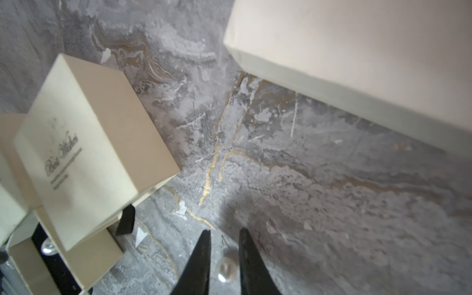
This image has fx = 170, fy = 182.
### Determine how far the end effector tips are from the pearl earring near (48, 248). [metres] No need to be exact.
Approximately 0.14 metres.

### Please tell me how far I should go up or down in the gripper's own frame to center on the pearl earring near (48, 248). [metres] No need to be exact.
0.04 metres down.

